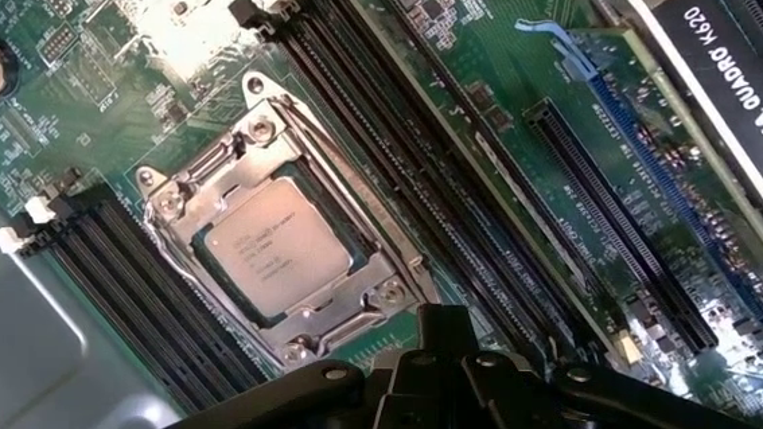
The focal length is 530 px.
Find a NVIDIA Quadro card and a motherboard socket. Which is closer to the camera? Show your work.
NVIDIA Quadro card: at (739, 85), depth ≈ 8.4 cm
Motherboard socket: at (263, 231), depth ≈ 17.7 cm
Compare the depths: 8.4 < 17.7
Answer: NVIDIA Quadro card
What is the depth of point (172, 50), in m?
0.176
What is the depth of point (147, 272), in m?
0.198
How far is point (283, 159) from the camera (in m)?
0.170
